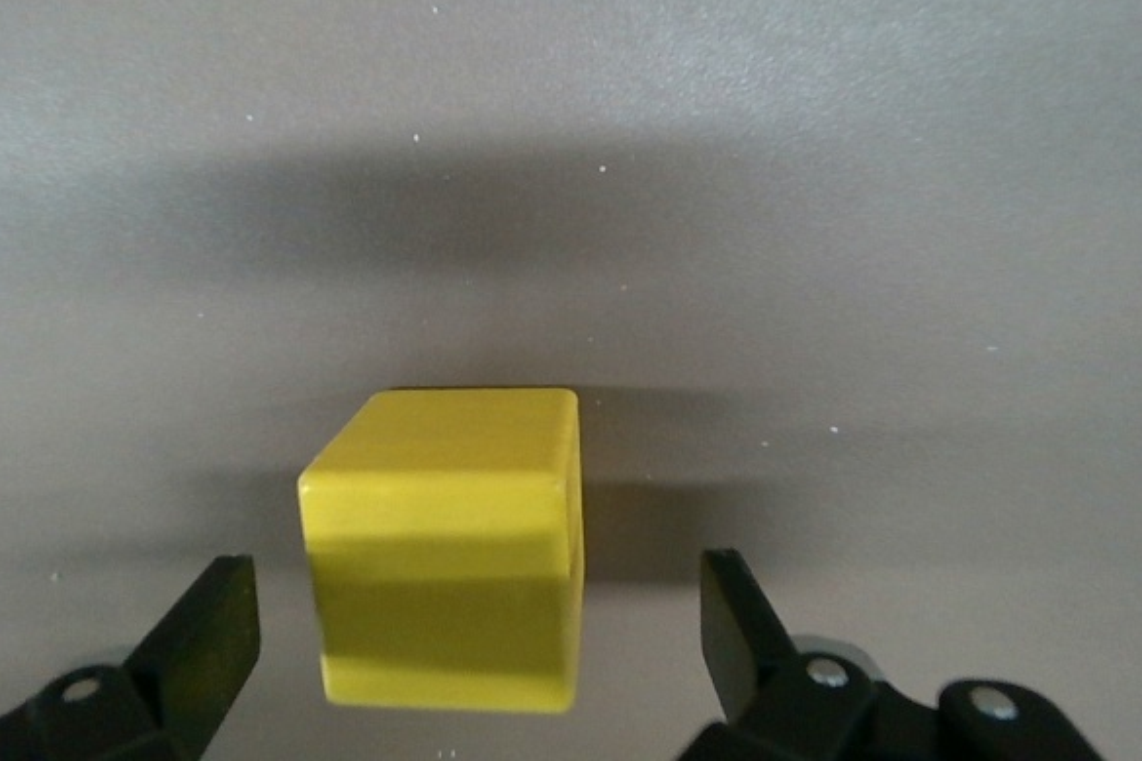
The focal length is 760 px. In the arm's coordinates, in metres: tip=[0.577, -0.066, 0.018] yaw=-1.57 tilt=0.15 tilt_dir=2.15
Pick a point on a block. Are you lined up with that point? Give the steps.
Block: at (440, 508)
Going straight down, the gripper lands at: (480, 570)
Error right in the picture ≈ -0.003 m
Error up in the picture ≈ 0.025 m
Picture right, in the arm's axes = (cos(yaw), sin(yaw)) = (cos(-1.57), sin(-1.57)) = (0.001, -1.000)
Picture up, in the arm's axes = (-sin(yaw), cos(yaw)) = (1.000, 0.001)
Move = error right · picture right + error up · picture up = -0.003 · (0.001, -1.000) + 0.025 · (1.000, 0.001) = (0.025, 0.003) m
New position = tip + move = (0.577, -0.066) + (0.025, 0.003) = (0.602, -0.063) m
Length of the move = √(0.025² + 0.003²) = 0.025 m
Lined up (within 0.02 m)? 0.025 ≥ 0.02, so no
